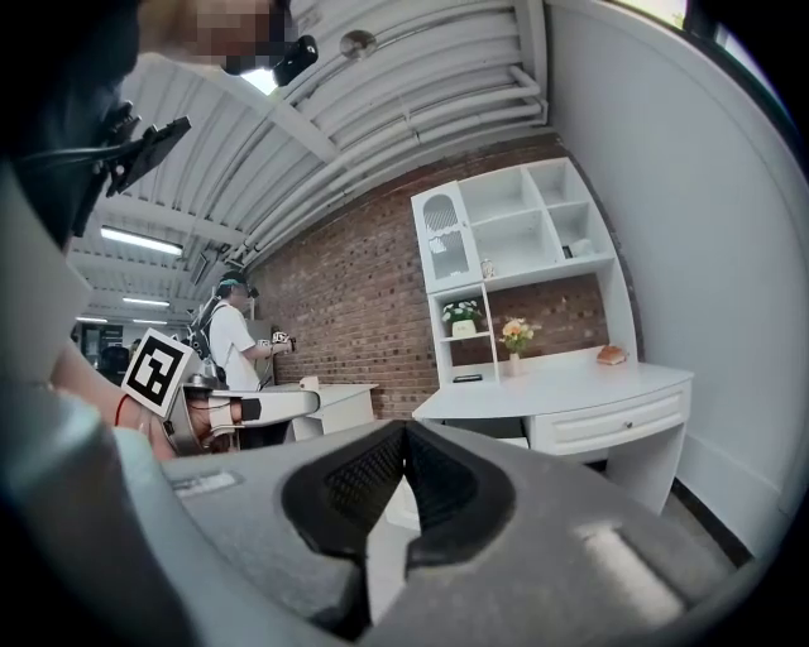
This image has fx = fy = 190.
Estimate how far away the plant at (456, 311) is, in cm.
100.6
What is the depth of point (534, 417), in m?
0.465
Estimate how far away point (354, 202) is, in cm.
172.9
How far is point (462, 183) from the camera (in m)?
0.972
